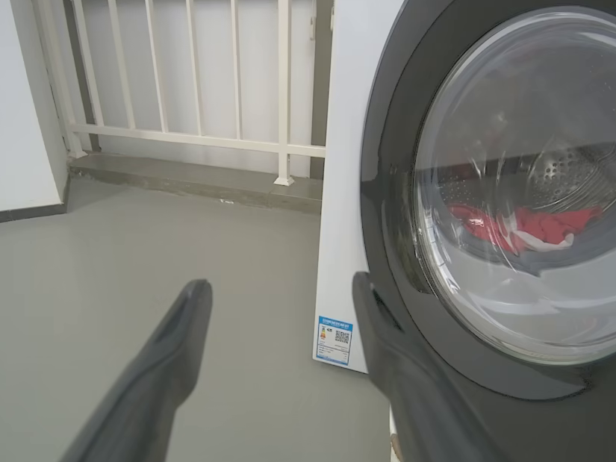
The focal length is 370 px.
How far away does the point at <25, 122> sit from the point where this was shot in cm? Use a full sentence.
The estimated depth of the point at <25, 122> from the camera is 100.2 cm.

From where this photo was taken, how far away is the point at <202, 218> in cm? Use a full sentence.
Looking through the camera, the point at <202, 218> is about 121.2 cm away.

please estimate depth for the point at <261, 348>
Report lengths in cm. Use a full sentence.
In this image, the depth of the point at <261, 348> is roughly 74.4 cm.

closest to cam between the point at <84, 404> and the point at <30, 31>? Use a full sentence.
Looking at the point at <84, 404> and the point at <30, 31>, what sits nearer the lens is the point at <84, 404>.

